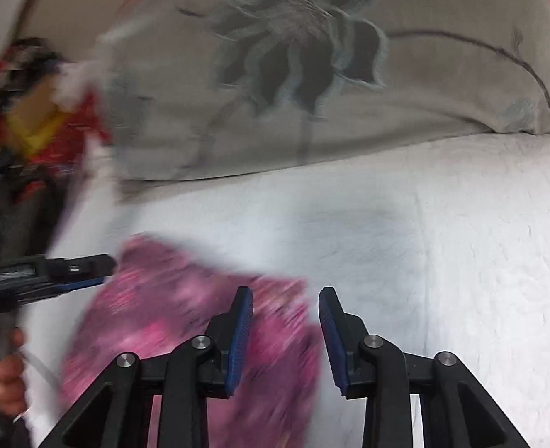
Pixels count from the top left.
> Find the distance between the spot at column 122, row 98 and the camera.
28.3cm.
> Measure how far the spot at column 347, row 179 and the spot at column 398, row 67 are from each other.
11.0cm.
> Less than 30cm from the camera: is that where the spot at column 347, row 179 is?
Yes.
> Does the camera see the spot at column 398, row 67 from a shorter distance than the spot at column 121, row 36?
Yes.
